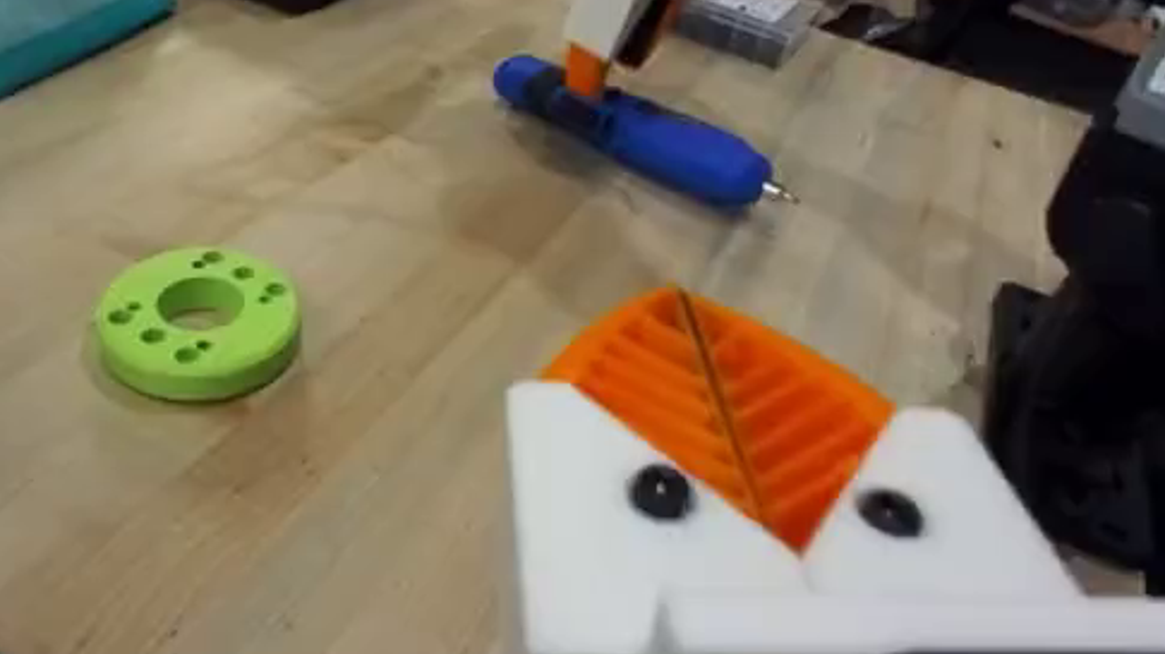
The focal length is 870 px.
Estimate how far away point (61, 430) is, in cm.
35.0
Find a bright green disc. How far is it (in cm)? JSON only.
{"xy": [200, 305], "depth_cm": 41.1}
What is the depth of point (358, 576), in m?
0.317
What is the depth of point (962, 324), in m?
0.505
